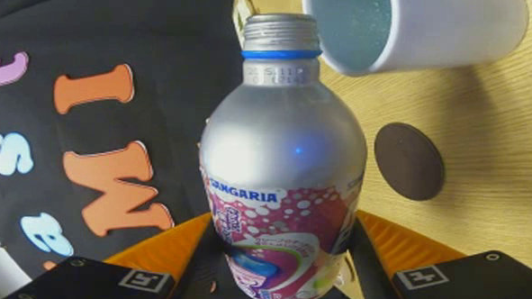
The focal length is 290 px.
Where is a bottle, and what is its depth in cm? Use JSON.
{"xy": [281, 142], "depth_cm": 9.0}
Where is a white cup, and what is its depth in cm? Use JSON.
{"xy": [417, 9], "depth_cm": 8.1}
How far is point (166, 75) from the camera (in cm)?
62.8
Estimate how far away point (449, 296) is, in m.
0.053
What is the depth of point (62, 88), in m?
0.565
